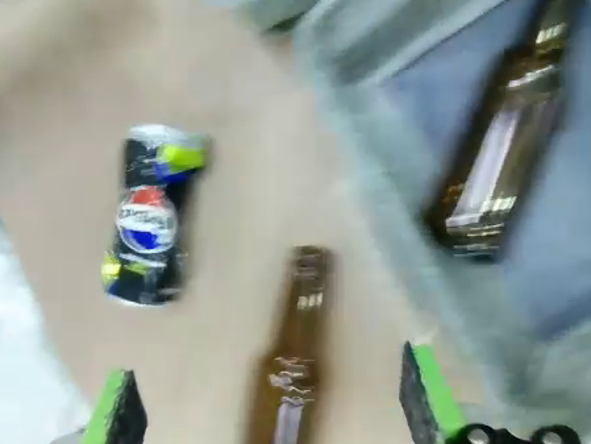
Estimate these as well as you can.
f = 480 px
lens-to-brown bottle at (284,384) distance ... 303 mm
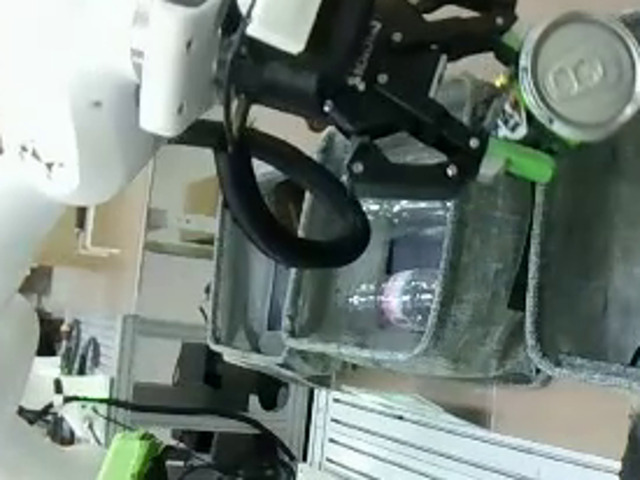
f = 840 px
lens-to-pixel (108,404) distance ... 2302 mm
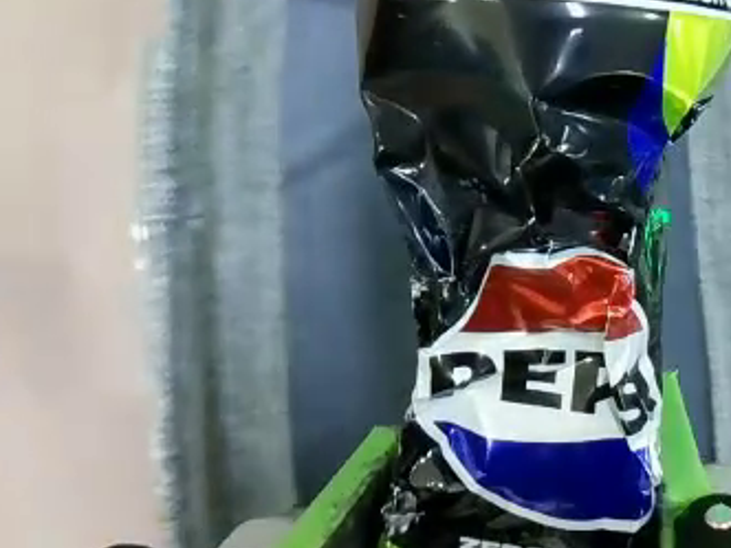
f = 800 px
lens-to-black can at (542,346) distance ... 111 mm
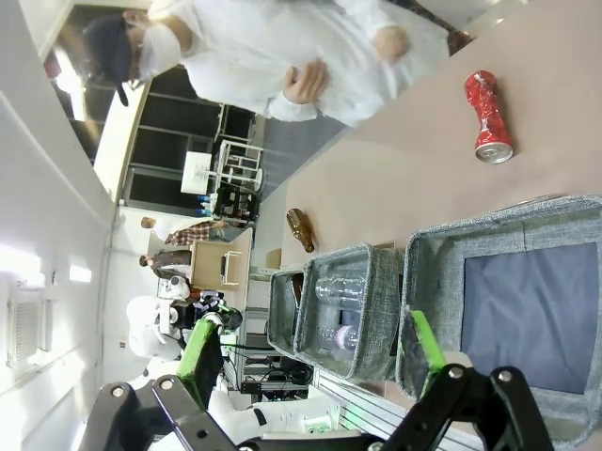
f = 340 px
lens-to-Can basket at (489,225) distance ... 333 mm
